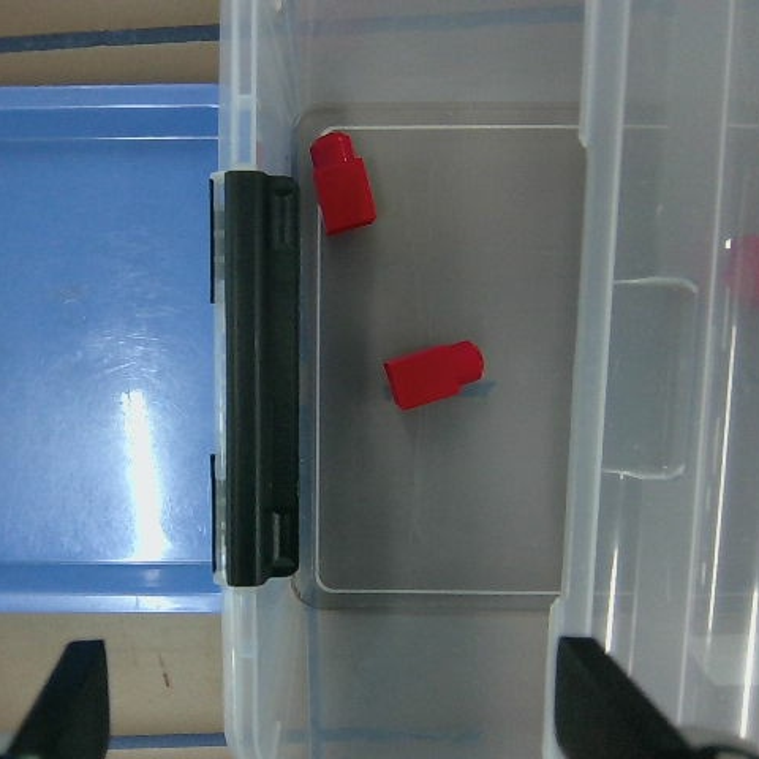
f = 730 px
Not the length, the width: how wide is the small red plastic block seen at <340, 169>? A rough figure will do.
Approx. 0.03 m.
